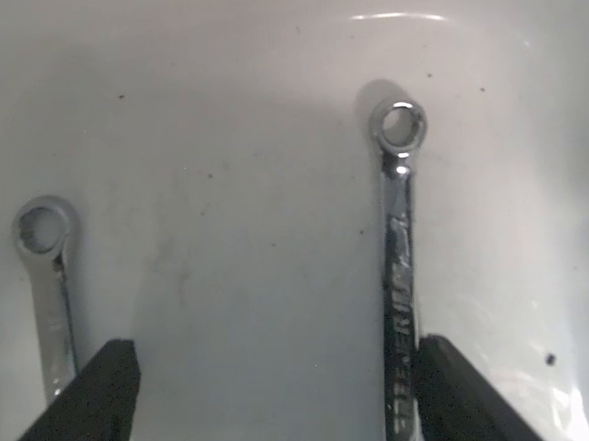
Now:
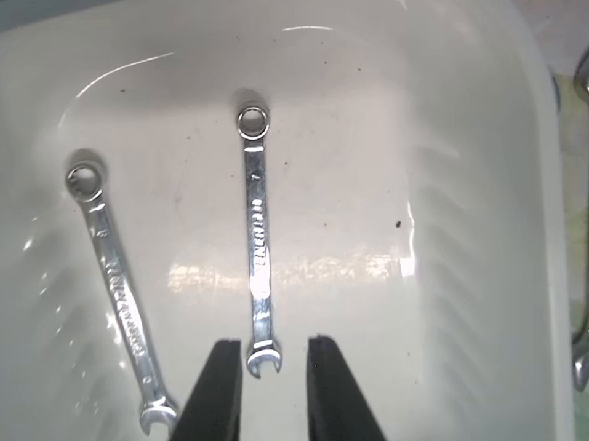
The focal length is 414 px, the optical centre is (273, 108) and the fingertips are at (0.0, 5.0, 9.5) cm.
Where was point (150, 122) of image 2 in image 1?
[153, 148]
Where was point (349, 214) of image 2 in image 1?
[466, 331]
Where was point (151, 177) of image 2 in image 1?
[145, 236]
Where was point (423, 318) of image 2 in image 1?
out of view
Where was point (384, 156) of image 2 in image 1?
[527, 233]
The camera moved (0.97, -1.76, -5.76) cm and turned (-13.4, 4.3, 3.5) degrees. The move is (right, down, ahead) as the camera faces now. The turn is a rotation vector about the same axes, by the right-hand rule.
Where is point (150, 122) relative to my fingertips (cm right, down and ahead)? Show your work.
In image 1: (153, 148)
Lens distortion: small
Corrected for the turn = (153, 148) rotated by (13.4, -4.3, -3.5) degrees = (118, 59)
Parallax in y = 59 - 122 = -63 px
Pixels from centre = 59 - 108 = -49 px
Depth = (focal length * move down - pixels from centre * move ahead) / parallax = (414 * (-1.76) - (-49) * (-5.76)) / (-63) = (-728.64 - 282.24) / (-63) = -1010.88 / (-63) = 16.0 cm
Right of the camera = (x - centre x) * depth / focal length = (150 - 273) * 16.0 / 414 = -4.8 cm
Down from the camera = (y - centre y) * depth / focal length = (122 - 108) * 16.0 / 414 = 0.5 cm
From the fingertips = (right, down, depth) - fingertips = (-4.8, 0.5, 16.0) - (0.0, 5.0, 9.5) = (-4.8, -4.5, 6.5) cm
Between the fingers? no
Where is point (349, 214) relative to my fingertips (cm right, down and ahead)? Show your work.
In image 1: (466, 331)
Lens distortion: small
Corrected for the turn = (466, 331) rotated by (13.4, -4.3, -3.5) degrees = (424, 204)
Parallax in x = 424 - 349 = 75 px
Pixels from centre = 424 - 273 = 151 px
Depth = (focal length * move right - pixels from centre * move ahead) / parallax = (414 * 0.97 - 151 * (-5.76)) / 75 = (401.58 - (-869.76)) / 75 = 1271.34 / 75 = 17.0 cm
Right of the camera: about 3.1 cm
Down from the camera: about 4.0 cm
From the fingertips = (right, down, depth) - fingertips = (3.1, 4.0, 17.0) - (0.0, 5.0, 9.5) = (3.1, -1.0, 7.5) cm
Between the fingers? no
